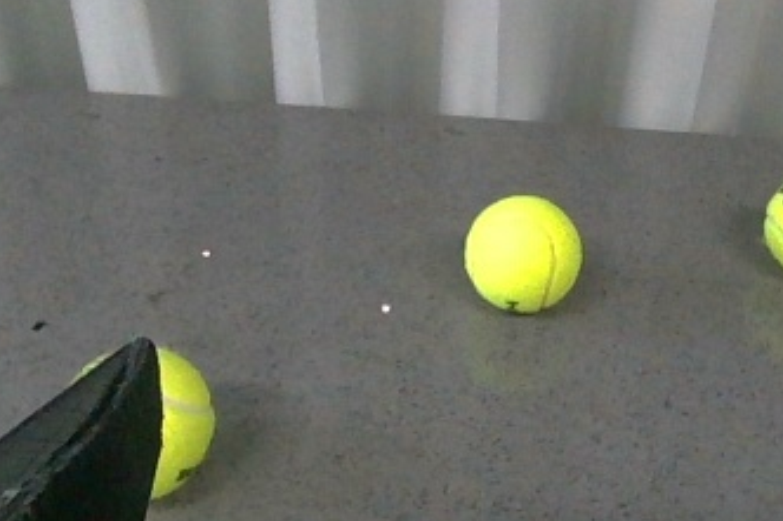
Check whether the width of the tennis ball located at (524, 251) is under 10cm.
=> Yes
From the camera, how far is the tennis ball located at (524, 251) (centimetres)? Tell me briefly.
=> Along the camera's viewing axis, the tennis ball located at (524, 251) is 52.1cm out.
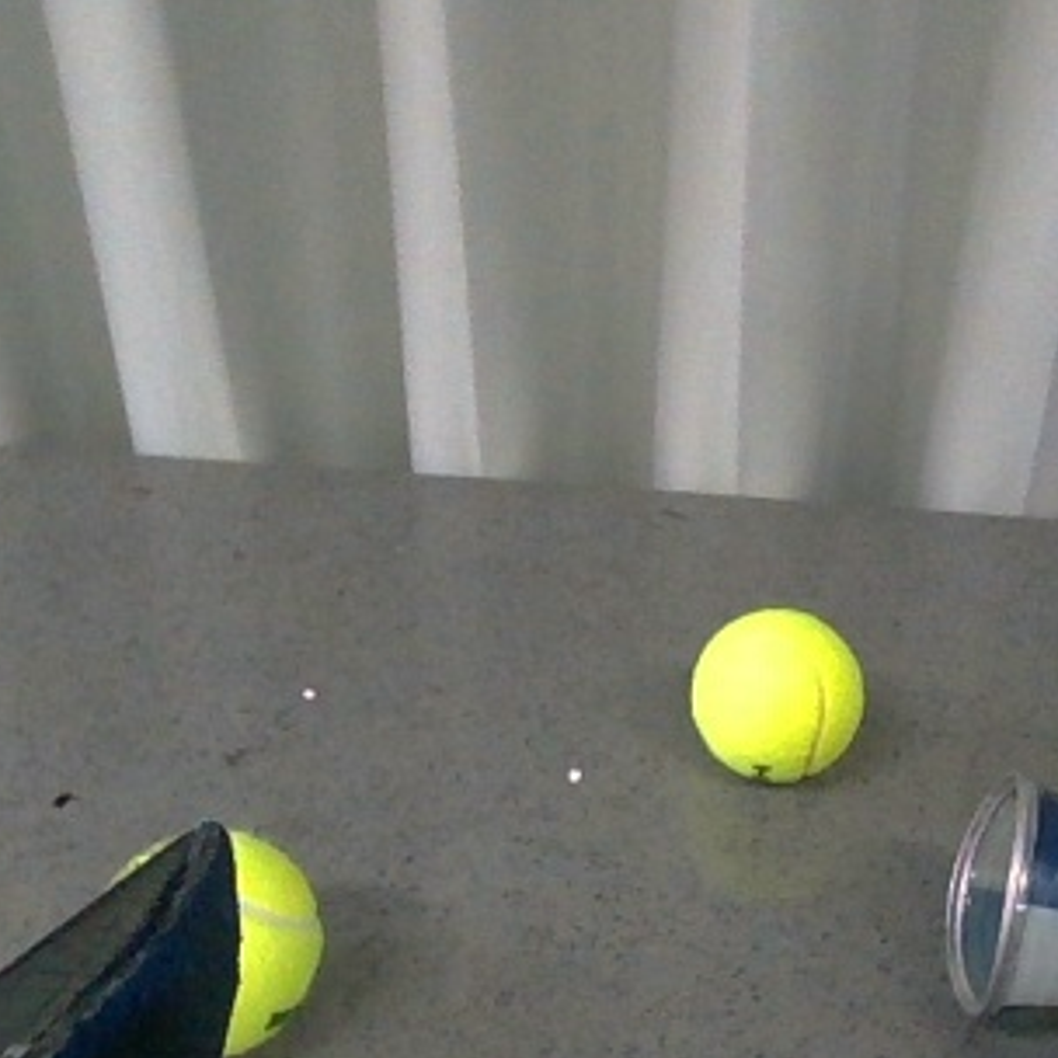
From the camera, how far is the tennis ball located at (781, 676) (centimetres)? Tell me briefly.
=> Along the camera's viewing axis, the tennis ball located at (781, 676) is 52.2cm out.
